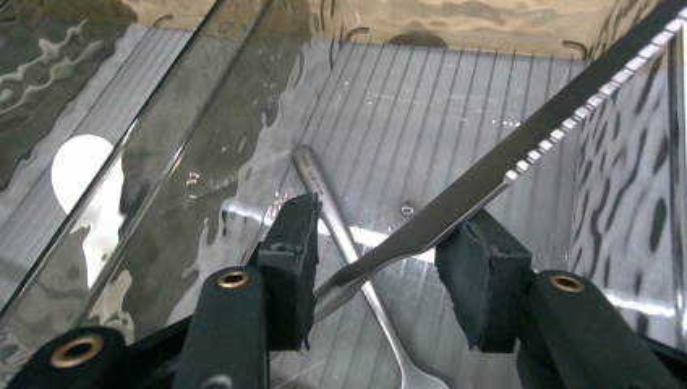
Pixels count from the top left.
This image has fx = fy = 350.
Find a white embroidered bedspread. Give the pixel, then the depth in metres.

Not found.

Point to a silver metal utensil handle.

(341, 226)

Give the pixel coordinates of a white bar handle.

Not in the image.

